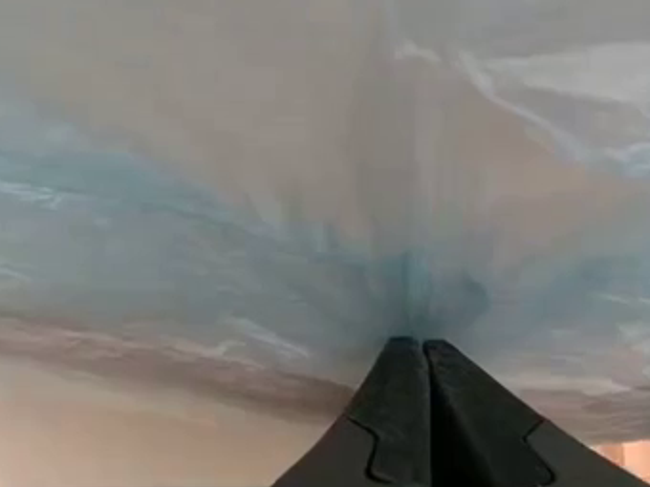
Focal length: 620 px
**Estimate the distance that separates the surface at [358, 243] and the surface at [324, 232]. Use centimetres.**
0.7 centimetres

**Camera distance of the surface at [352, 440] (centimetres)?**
6.8 centimetres

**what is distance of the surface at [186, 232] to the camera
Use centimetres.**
12.7 centimetres

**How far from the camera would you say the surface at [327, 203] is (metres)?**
0.121 metres

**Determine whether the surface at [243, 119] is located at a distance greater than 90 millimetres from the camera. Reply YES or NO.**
YES

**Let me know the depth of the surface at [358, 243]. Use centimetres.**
12.2 centimetres

